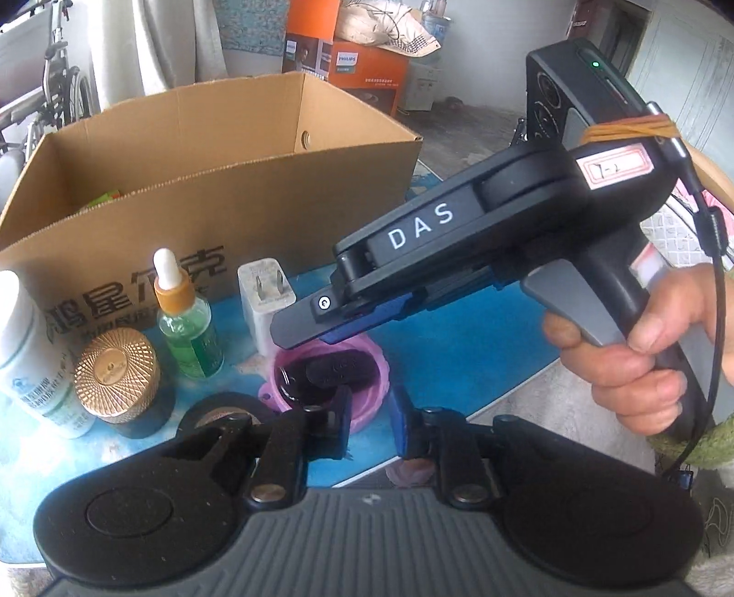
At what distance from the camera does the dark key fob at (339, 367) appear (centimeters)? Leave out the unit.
19.1
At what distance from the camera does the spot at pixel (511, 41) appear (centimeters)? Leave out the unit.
200.0
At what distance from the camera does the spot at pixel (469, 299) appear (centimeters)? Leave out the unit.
28.9
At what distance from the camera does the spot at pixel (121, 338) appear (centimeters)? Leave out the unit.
15.7
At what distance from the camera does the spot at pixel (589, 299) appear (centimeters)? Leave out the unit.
11.6
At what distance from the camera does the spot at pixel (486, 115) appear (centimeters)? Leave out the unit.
235.6
